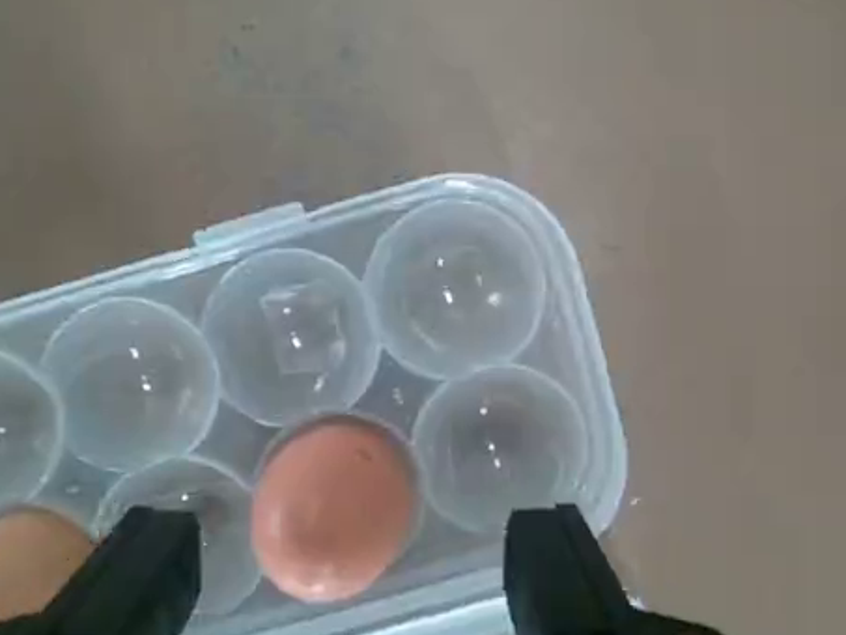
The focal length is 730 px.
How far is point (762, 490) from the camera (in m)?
0.233
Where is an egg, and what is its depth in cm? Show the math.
Pixel: (333, 497)
Endpoints: (267, 575), (396, 445)
Span in the image = √((396 - 267)² + (575 - 445)²) = 183 px
Actual span ≈ 4.8 cm
Depth = focal length · actual span / span in the image = 730 · 4.8 / 183 = 19.1 cm
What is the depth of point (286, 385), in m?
0.210
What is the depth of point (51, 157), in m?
0.226
